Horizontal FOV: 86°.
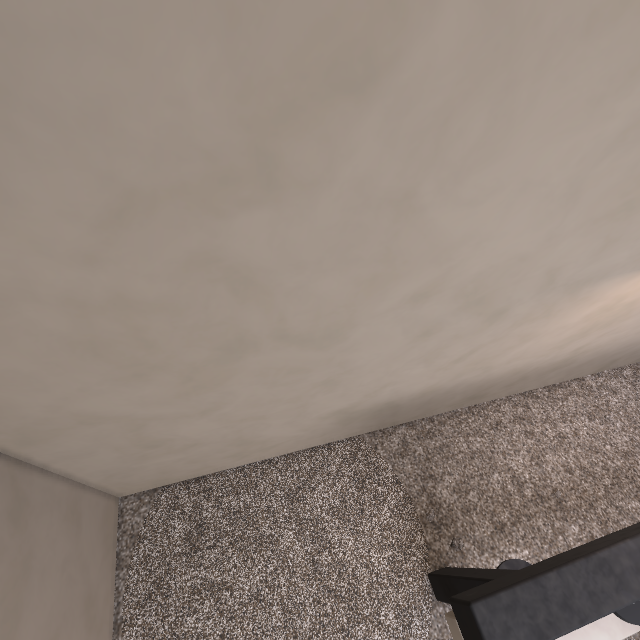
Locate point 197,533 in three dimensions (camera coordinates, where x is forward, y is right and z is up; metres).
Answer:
(2.016, -0.720, -1.255)

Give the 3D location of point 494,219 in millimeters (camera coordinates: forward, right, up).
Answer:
(903, 460, 265)

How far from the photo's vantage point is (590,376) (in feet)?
9.431

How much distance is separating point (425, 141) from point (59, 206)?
26.06 inches

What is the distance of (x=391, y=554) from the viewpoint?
2.038 metres

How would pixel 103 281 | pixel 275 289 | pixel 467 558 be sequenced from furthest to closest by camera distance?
pixel 467 558 → pixel 275 289 → pixel 103 281

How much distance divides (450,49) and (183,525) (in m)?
2.442

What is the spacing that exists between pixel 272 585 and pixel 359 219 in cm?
207.7

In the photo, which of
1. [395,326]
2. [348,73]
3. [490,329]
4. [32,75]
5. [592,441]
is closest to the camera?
[32,75]

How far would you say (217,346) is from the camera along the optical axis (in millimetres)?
1040

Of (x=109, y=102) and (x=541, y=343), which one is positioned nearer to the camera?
(x=109, y=102)

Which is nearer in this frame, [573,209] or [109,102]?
[109,102]

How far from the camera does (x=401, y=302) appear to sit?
1.119 metres

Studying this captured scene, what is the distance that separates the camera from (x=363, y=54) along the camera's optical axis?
20.13 inches

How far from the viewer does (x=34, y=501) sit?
134.5 centimetres

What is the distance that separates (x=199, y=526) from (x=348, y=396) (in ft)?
4.085

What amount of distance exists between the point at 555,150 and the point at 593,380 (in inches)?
112.80

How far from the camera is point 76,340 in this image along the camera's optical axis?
0.851m

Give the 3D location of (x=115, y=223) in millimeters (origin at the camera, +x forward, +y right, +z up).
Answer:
(625, -373, 176)

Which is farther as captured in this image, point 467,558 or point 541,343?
point 467,558

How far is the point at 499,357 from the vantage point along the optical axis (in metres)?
1.858

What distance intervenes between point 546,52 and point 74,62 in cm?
72.2

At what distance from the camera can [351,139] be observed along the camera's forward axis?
61.5cm
